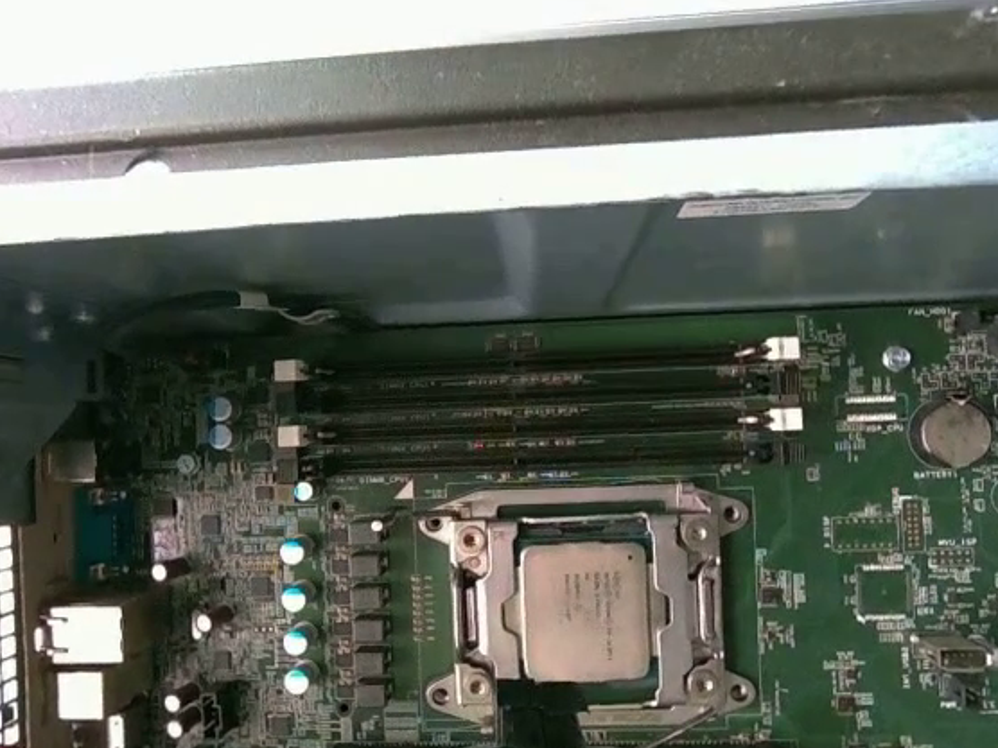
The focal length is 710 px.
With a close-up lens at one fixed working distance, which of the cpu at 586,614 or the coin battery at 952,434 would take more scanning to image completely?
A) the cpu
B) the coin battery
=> A)
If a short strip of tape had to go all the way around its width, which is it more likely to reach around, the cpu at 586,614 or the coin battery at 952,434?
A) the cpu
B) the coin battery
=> B)
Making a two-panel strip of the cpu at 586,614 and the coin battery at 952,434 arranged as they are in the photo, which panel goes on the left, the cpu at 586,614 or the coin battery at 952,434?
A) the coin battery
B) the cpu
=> B)
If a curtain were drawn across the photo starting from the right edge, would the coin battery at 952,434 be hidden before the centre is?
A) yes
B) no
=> A)
